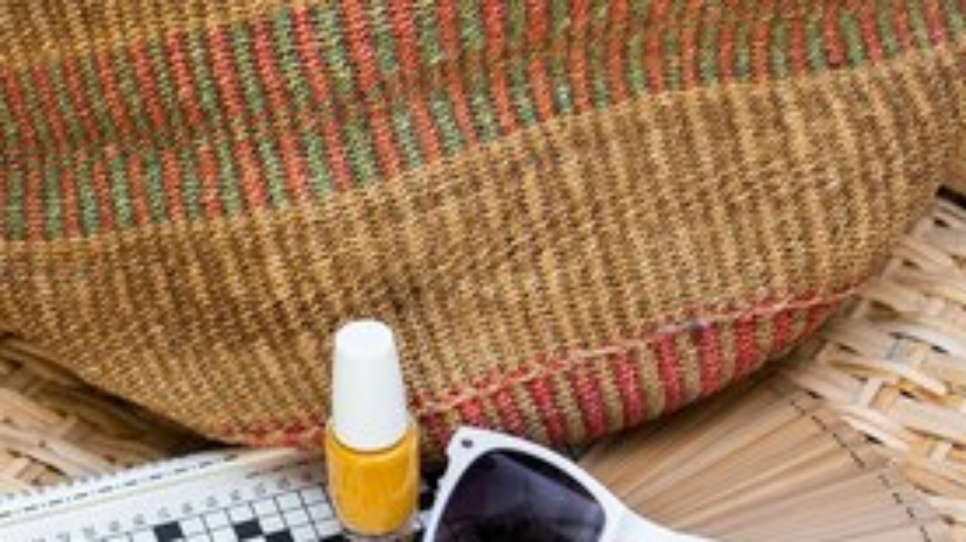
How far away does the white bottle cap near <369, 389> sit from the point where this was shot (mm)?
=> 952 mm
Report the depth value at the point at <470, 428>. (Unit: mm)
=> 1004 mm
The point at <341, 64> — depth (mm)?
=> 960 mm
